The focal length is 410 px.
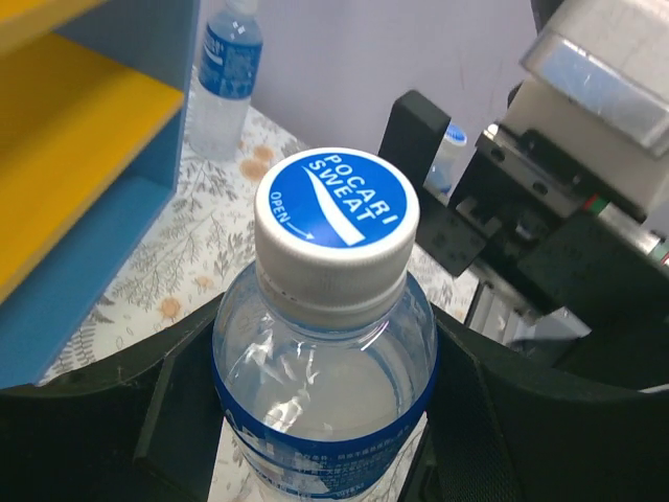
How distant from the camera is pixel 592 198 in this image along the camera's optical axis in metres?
0.14

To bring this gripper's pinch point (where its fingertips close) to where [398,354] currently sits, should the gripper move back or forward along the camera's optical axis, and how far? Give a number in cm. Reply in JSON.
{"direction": "back", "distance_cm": 5.3}

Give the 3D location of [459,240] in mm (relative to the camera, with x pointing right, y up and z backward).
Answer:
(65, 7, -199)

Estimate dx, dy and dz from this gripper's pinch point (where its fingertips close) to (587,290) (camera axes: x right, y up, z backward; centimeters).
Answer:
(10.0, 0.5, -0.4)

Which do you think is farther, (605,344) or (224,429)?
(224,429)

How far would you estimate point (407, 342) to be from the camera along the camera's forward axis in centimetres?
9.9

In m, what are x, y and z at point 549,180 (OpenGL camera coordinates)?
(0.079, 0.026, -0.145)

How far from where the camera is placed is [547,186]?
145 mm

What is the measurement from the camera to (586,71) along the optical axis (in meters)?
0.10

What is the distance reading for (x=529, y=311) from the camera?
0.669 feet

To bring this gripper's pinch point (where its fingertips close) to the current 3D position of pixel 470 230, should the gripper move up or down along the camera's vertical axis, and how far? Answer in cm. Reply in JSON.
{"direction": "up", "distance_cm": 2.9}

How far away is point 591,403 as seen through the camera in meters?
0.05

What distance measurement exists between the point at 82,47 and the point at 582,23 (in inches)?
15.93

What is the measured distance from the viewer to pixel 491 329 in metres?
0.55

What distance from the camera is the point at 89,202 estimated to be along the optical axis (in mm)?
282

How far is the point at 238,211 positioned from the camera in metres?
0.51

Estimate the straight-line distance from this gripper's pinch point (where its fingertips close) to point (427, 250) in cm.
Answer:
9.8

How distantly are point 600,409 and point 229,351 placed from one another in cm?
7.7

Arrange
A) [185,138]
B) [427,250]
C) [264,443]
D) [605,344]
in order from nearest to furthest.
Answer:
[264,443] → [605,344] → [427,250] → [185,138]

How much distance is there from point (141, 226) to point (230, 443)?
0.24 m

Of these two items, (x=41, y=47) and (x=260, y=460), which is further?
(x=41, y=47)

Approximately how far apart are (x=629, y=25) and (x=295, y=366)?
4.14 inches

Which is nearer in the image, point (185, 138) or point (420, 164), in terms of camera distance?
point (420, 164)

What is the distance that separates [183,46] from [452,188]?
0.907ft

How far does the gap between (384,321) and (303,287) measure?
0.03 m

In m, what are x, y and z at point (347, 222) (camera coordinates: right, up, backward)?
(0.004, 0.006, -0.070)

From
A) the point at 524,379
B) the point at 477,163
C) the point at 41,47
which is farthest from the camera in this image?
the point at 41,47
